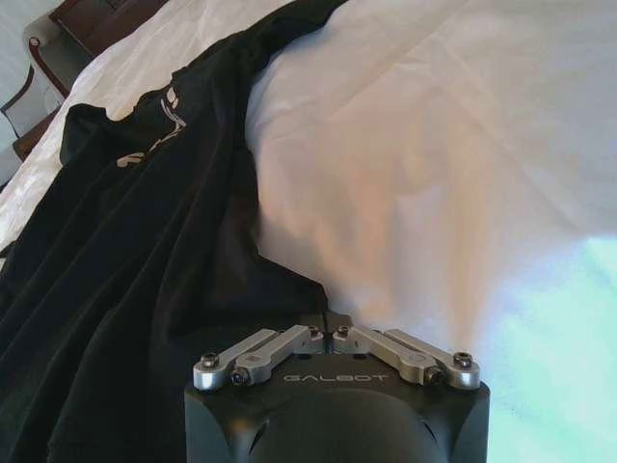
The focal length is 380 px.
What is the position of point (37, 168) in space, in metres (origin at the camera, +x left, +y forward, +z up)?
(0.587, 0.811, 0.140)

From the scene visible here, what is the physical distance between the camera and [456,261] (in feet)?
0.64

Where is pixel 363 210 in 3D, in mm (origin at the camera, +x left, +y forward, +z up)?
(-38, 247, 14)

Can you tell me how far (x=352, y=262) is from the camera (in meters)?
0.23

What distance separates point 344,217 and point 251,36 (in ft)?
1.05

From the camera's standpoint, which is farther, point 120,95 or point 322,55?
point 120,95

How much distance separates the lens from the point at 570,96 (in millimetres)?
203

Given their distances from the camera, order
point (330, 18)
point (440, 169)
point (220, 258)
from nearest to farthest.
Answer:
1. point (440, 169)
2. point (220, 258)
3. point (330, 18)

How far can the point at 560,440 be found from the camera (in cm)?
14.3

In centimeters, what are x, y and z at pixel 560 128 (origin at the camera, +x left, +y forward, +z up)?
(-13.3, 19.7, 5.5)

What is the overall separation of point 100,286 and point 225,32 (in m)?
0.53

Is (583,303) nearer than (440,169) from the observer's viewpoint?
Yes

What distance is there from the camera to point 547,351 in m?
0.16

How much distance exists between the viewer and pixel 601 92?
0.20 metres

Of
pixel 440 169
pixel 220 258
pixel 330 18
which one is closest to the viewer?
pixel 440 169

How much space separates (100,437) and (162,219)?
0.19 metres

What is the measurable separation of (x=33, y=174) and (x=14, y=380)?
652 mm

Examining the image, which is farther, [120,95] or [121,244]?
[120,95]

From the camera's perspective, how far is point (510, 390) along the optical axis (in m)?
0.16

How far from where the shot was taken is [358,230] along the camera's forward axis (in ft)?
0.79

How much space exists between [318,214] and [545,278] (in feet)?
0.47

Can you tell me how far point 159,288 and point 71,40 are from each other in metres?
3.43

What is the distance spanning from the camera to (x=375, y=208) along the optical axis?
243 millimetres
